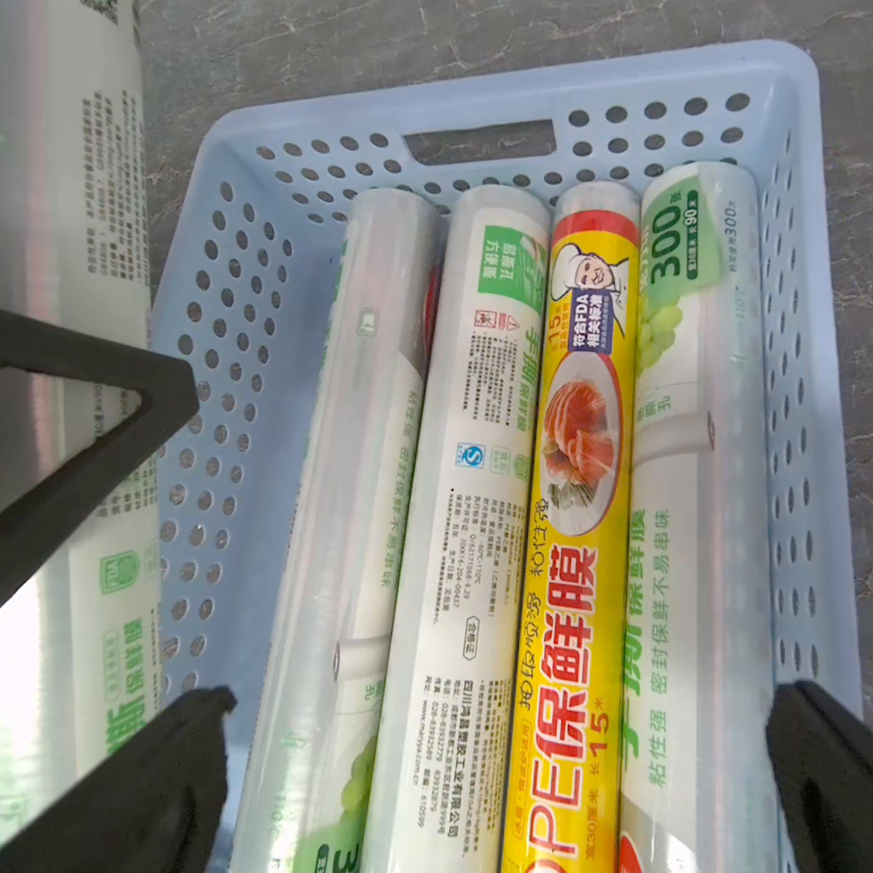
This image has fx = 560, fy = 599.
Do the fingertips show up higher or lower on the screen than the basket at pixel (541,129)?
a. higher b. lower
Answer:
b
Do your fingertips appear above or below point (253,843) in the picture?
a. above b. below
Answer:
a
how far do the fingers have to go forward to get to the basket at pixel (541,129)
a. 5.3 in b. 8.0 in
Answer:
b
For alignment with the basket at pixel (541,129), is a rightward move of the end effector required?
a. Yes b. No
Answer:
a
